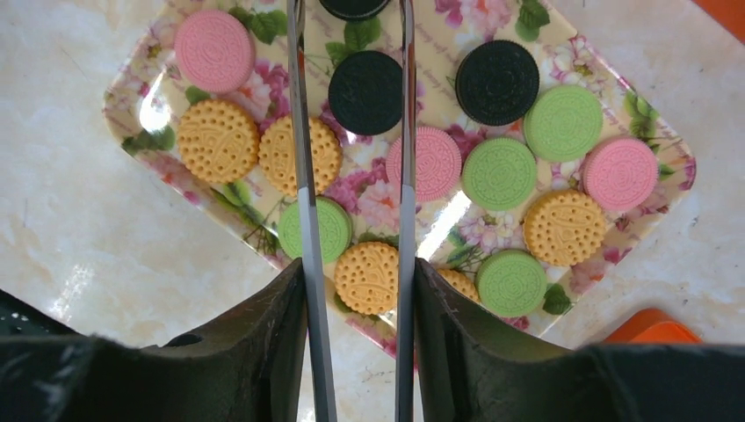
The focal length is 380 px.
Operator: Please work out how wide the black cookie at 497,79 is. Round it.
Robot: 5 cm
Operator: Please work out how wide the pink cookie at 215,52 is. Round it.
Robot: 5 cm
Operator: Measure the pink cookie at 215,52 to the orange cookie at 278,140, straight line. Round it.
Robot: 6 cm
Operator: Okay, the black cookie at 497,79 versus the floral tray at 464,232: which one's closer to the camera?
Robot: the black cookie
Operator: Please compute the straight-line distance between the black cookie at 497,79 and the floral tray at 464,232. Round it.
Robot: 9 cm
